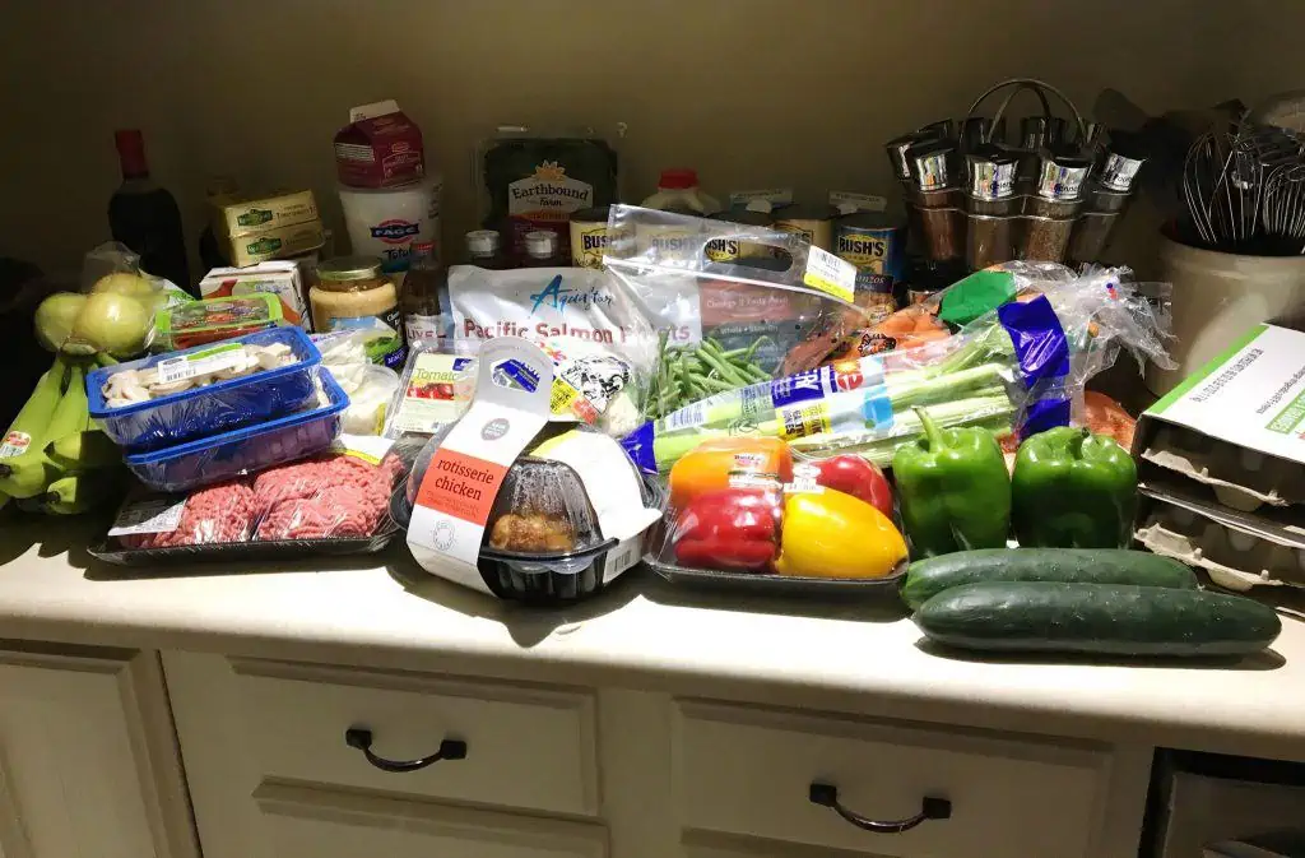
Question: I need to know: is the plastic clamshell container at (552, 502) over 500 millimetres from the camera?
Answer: yep

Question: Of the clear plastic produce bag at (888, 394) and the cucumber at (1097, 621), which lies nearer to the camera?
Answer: the cucumber

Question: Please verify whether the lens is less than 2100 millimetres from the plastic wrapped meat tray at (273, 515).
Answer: yep

